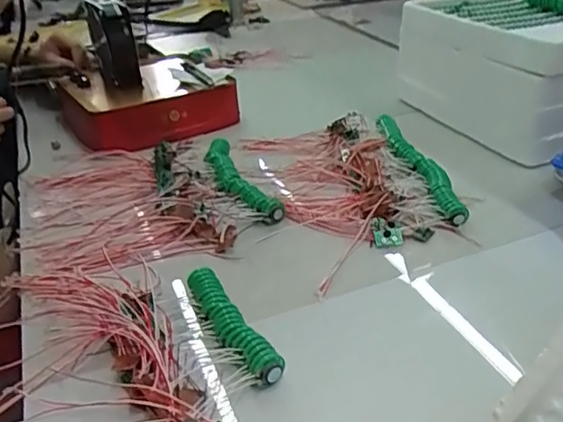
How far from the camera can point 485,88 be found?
2.758ft

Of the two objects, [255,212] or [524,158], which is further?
[524,158]

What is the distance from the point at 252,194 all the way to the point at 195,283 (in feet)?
0.58

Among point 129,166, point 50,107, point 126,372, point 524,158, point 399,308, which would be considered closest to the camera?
point 126,372

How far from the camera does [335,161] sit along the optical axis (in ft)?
2.45

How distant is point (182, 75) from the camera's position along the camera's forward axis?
3.174 ft

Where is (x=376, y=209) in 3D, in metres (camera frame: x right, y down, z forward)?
(0.106, -0.001, 0.623)

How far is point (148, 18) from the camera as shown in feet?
5.00

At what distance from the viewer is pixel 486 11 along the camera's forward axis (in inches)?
34.27

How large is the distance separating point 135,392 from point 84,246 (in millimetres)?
270

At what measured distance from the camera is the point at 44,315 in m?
0.54

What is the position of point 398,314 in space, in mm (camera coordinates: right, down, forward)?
(110, 97, 517)

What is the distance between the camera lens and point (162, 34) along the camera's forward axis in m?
1.45

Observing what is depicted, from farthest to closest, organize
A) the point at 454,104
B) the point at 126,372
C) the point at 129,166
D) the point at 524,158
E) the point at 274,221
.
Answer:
the point at 454,104
the point at 129,166
the point at 524,158
the point at 274,221
the point at 126,372

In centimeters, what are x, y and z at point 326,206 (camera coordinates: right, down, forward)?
(5.5, -0.5, 68.6)

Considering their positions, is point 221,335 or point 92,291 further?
point 92,291

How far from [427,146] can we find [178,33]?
83.6 centimetres

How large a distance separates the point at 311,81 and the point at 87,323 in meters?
0.84

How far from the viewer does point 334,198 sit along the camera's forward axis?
692 millimetres

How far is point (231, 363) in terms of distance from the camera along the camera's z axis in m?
0.44

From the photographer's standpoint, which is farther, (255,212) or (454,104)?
(454,104)

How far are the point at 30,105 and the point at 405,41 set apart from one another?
66.5 centimetres

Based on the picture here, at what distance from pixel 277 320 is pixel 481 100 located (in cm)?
51.8
